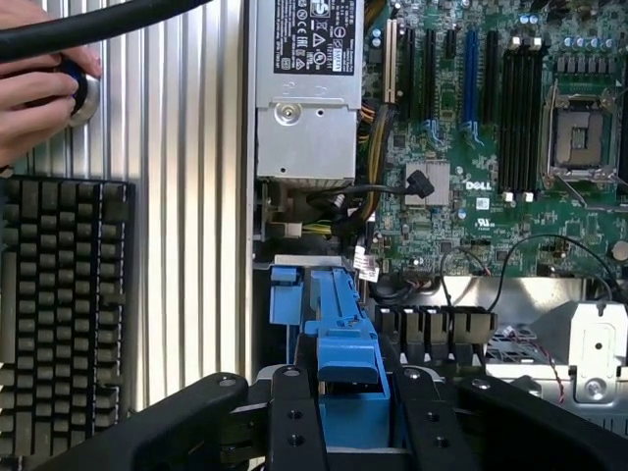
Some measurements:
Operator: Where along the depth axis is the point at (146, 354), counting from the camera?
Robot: 16.8 in
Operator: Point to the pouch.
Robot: The camera can't see the pouch from here.
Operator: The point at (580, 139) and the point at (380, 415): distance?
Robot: 16.2 in
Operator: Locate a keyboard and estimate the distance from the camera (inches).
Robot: (59, 304), 15.4 in
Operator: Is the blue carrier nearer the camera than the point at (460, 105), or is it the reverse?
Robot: the blue carrier
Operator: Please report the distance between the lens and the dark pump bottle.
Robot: I'd need a view that shows the dark pump bottle, and this one doesn't.
